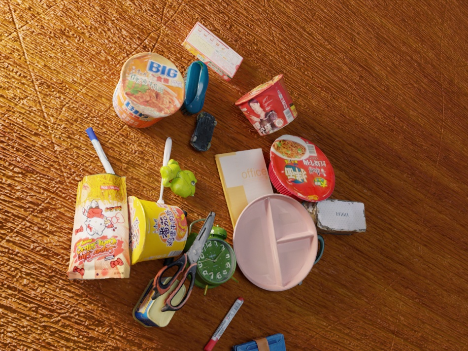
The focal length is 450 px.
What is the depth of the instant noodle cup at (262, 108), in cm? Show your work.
Opposite edges: (234, 104), (283, 77)
Real span across the view: about 14.0 cm
Apparent span = sqrt((283 - 234)^2 + (104 - 77)^2) = 56 px
Distance from the camera = focal length * real span / apparent span = 450 * 14.0 / 56 = 112.5 cm
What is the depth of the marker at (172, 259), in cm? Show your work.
Opposite edges: (187, 212), (166, 265)
Real span across the view: about 12.7 cm
Apparent span = sqrt((187 - 166)^2 + (265 - 212)^2) = 57 px
Distance from the camera = focal length * real span / apparent span = 450 * 12.7 / 57 = 100.3 cm
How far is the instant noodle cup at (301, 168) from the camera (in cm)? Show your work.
Opposite edges: (300, 136), (300, 200)
Real span across the view: about 16.1 cm
Apparent span = 200 - 136 = 64 px
Distance from the camera = focal length * real span / apparent span = 450 * 16.1 / 64 = 113.2 cm
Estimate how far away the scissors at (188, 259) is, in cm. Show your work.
Opposite edges: (209, 212), (177, 310)
Real span across the view: about 20.4 cm
Apparent span = sqrt((209 - 177)^2 + (310 - 212)^2) = 103 px
Distance from the camera = focal length * real span / apparent span = 450 * 20.4 / 103 = 89.1 cm
